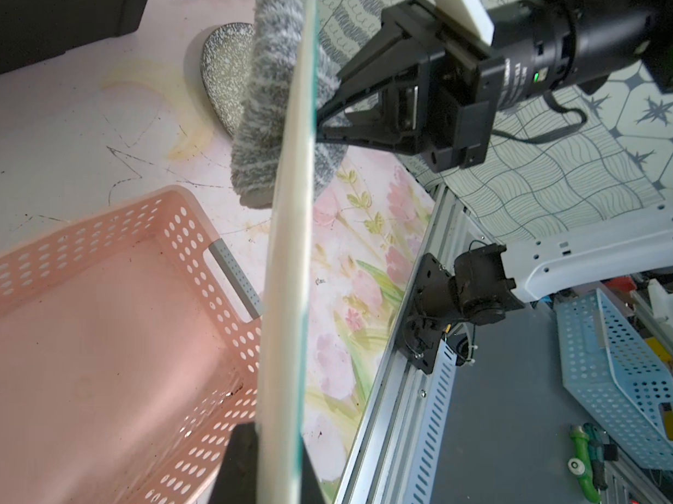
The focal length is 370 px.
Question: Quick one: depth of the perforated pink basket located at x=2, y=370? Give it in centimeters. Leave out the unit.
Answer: 25.0

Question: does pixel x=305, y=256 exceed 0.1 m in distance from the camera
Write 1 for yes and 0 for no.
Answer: 0

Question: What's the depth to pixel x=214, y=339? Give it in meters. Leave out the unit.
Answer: 0.375

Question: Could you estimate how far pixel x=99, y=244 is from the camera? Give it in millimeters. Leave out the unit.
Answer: 301

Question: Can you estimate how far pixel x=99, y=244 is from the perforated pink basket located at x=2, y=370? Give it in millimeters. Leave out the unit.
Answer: 120

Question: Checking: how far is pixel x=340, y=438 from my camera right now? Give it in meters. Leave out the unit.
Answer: 0.443

